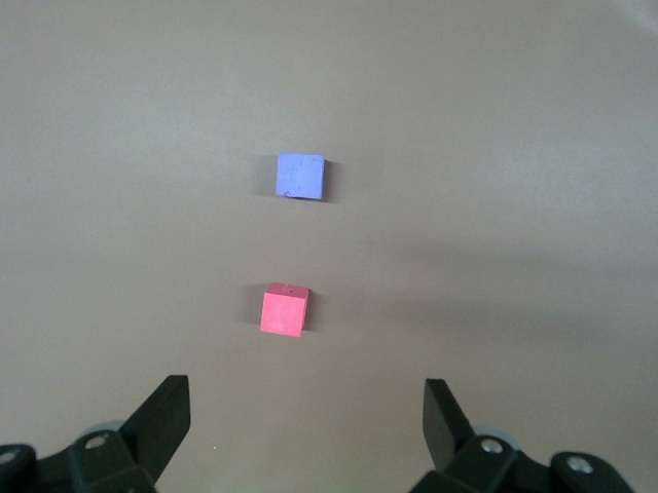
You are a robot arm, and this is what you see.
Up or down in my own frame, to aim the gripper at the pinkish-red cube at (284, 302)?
In the gripper frame, pointing straight at the pinkish-red cube at (284, 302) requires the gripper to move down.

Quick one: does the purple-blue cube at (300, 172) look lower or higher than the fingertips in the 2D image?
The purple-blue cube at (300, 172) is higher in the 2D image.

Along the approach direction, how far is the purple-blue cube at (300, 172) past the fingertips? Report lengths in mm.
392 millimetres ahead.

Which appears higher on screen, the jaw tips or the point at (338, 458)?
In the frame, the jaw tips appear higher than the point at (338, 458).

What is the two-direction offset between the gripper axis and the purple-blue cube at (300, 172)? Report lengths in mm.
Needs 33 millimetres left and 136 millimetres up to point at the purple-blue cube at (300, 172).

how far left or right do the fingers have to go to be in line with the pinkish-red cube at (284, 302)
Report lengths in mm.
Something like 59 millimetres left.

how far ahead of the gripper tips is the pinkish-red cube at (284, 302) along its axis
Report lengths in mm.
About 404 millimetres along the axis.

